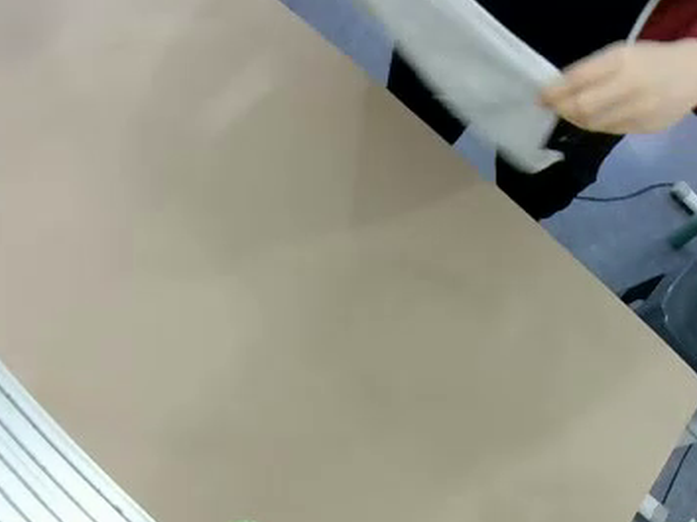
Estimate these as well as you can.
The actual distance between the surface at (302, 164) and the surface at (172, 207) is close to 0.170 m.
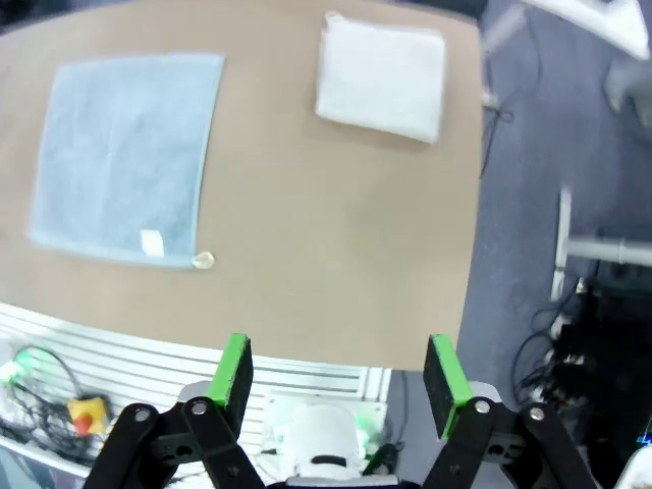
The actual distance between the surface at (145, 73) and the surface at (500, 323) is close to 1.579 m.
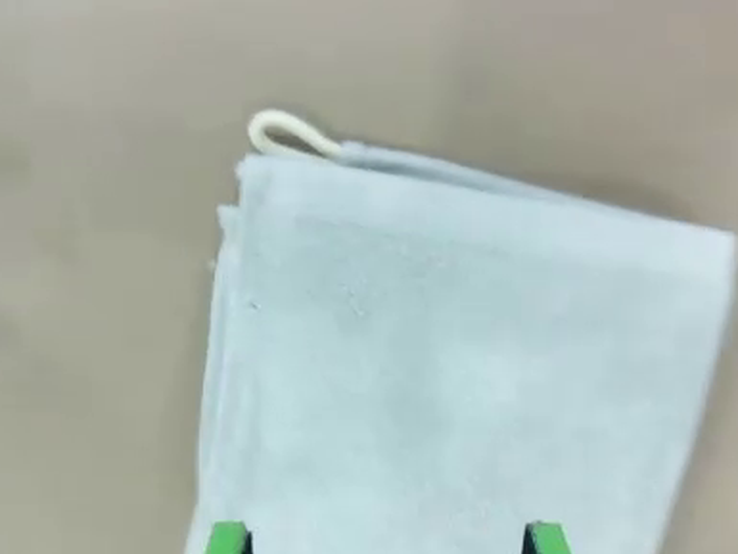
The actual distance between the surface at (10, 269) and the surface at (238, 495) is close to 0.137 m.
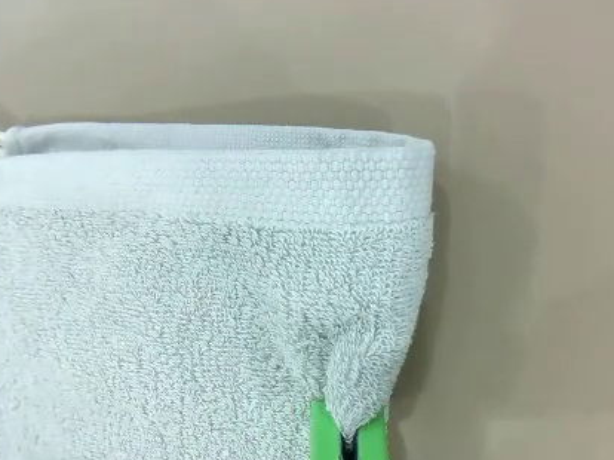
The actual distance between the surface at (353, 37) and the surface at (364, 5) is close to 0.010 m.
